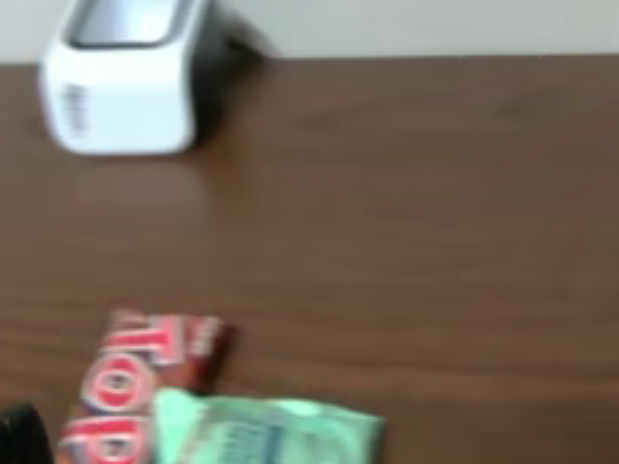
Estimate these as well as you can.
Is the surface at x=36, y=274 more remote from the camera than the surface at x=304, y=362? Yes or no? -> Yes.
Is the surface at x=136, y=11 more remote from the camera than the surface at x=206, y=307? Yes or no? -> Yes.
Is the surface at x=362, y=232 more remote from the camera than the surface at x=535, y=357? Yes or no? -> Yes.
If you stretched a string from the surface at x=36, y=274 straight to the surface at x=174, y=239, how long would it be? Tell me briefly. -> About 0.067 m, straight-line.
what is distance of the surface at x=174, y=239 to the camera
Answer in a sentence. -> It's about 0.442 m away.
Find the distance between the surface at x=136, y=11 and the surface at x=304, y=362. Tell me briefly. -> 0.280 m or so.
